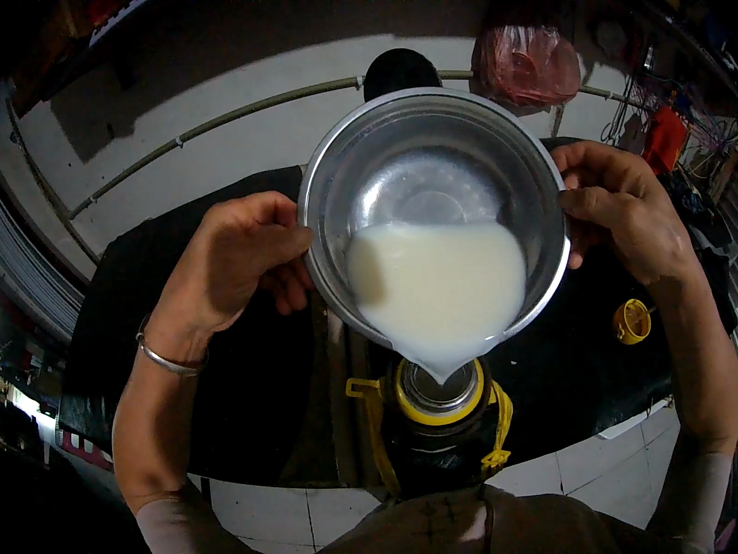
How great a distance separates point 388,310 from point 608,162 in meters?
0.183

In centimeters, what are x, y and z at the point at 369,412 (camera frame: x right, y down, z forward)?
(0.0, 11.8, 23.0)

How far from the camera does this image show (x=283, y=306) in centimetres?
18.5

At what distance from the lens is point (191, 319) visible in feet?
0.450

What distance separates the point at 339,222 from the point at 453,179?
10.3 centimetres

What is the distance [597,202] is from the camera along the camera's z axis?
125 mm

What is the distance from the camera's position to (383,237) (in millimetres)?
227

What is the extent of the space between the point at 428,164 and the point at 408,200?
37 mm

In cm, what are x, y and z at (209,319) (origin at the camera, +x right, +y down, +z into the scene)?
(-9.1, 2.3, 14.3)

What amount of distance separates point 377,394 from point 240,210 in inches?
7.25

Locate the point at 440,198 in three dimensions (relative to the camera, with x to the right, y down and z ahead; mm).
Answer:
(59, -66, 226)

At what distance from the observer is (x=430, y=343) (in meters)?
0.177

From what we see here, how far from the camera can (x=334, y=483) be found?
0.968 ft

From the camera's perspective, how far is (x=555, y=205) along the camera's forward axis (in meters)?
0.162

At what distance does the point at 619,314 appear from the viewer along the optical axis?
0.996ft

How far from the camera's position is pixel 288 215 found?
185 millimetres

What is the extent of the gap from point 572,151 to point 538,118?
2.745 feet
